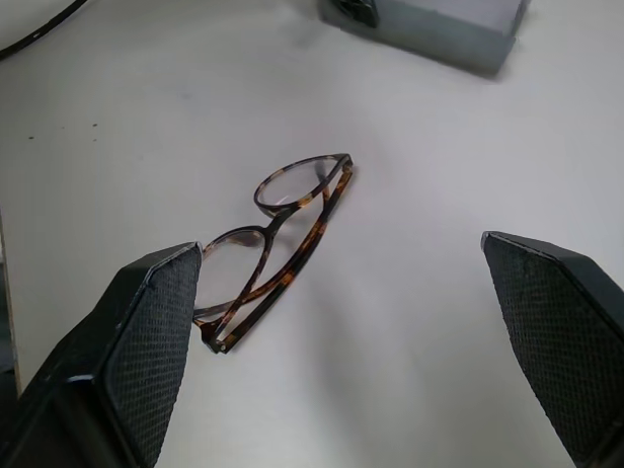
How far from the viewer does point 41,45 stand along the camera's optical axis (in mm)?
290

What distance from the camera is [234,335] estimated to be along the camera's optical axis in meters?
0.180

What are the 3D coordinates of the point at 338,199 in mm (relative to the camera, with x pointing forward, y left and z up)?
(226, -15, 20)

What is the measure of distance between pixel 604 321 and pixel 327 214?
16.2cm

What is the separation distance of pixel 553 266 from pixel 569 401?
2.3 centimetres

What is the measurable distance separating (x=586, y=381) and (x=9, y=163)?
286 mm

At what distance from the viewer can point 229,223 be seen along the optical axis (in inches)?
8.37

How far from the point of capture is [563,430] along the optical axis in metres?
0.071

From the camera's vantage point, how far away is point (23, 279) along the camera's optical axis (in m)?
0.193

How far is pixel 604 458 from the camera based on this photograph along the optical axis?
0.063 metres

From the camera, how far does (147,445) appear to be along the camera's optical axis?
2.58 inches

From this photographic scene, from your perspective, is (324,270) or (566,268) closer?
(566,268)

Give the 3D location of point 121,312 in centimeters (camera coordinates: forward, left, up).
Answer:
(6.3, 3.0, -1.3)

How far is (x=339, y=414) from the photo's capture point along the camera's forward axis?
164 mm

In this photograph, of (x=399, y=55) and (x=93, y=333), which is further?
(x=399, y=55)

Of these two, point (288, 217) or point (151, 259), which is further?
point (288, 217)

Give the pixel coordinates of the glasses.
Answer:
[279, 242]

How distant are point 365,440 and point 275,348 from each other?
5.2 centimetres
